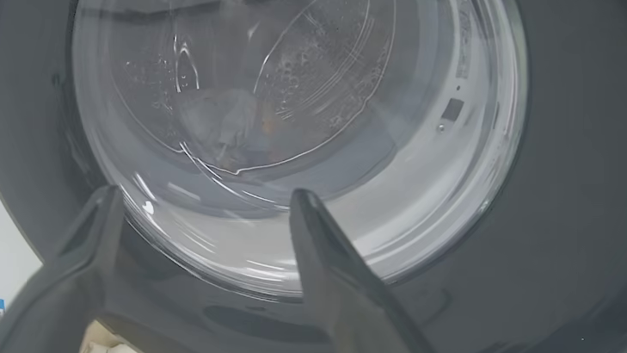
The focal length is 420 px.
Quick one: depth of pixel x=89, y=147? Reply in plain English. From the lens, pixel x=89, y=147 is about 0.318 m away.
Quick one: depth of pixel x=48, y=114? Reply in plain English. From the lens, pixel x=48, y=114 is about 0.283 m away.
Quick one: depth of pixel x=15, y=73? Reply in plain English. From the lens, pixel x=15, y=73 is about 0.260 m away.
